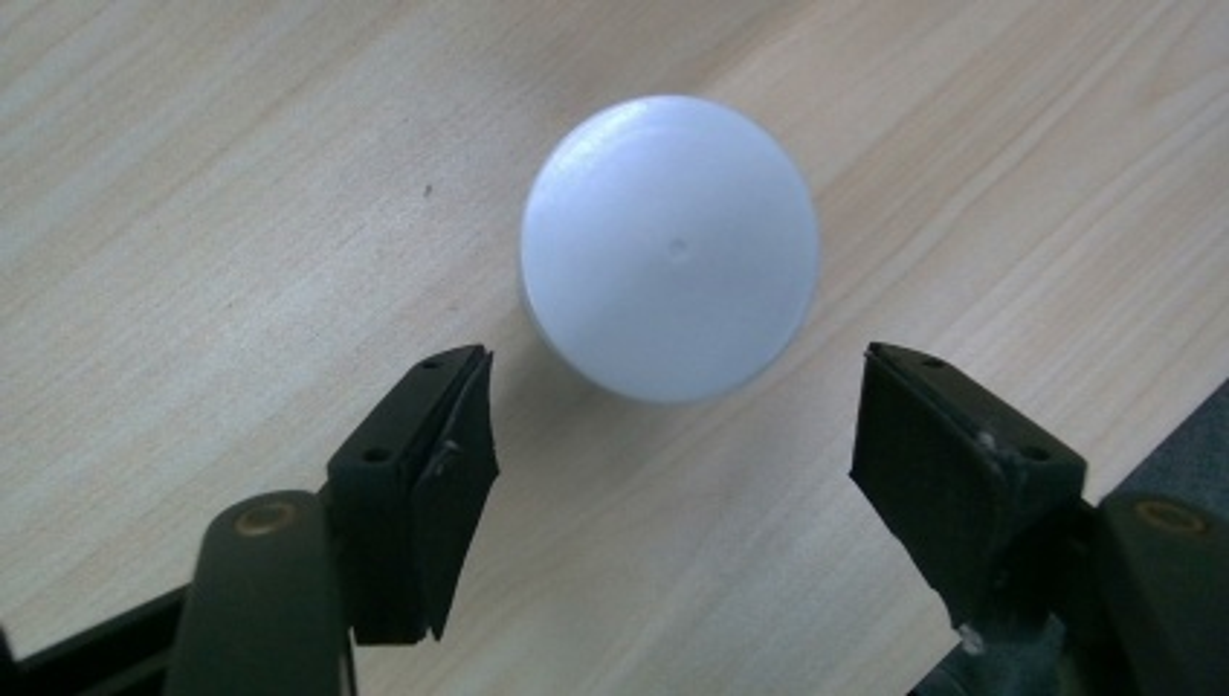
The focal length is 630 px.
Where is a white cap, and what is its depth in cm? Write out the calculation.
Pixel: (671, 230)
Edges: (671, 97), (671, 401)
Span in the image = 401 - 97 = 304 px
True span ≈ 3.9 cm
Distance = focal length · true span / span in the image = 630 · 3.9 / 304 = 8.1 cm
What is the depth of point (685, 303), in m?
0.082
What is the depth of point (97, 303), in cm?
11.9
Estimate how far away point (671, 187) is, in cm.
8.1
